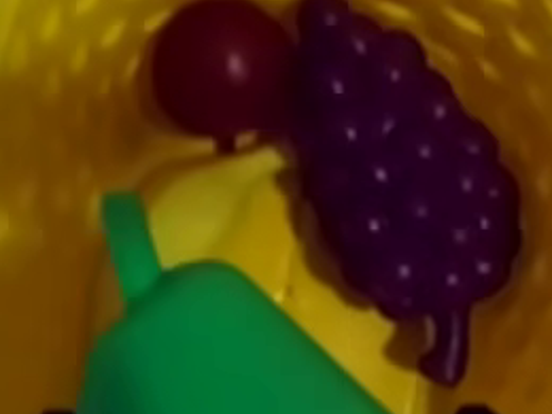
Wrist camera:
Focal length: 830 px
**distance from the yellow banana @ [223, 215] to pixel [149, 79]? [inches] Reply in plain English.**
2.1in or so.

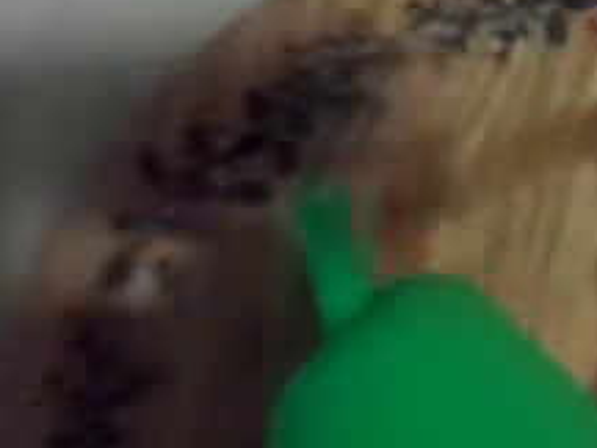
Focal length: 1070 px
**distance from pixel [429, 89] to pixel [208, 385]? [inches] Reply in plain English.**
3.1in or so.

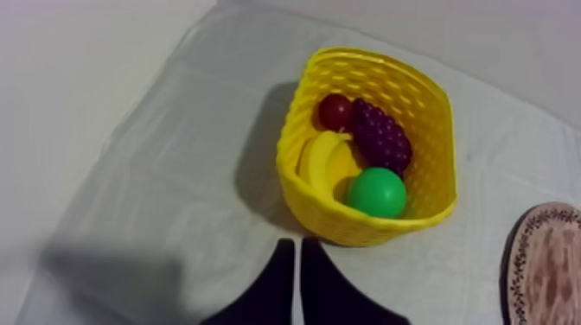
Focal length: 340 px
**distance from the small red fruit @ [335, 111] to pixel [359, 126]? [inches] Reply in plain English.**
1.4in or so.

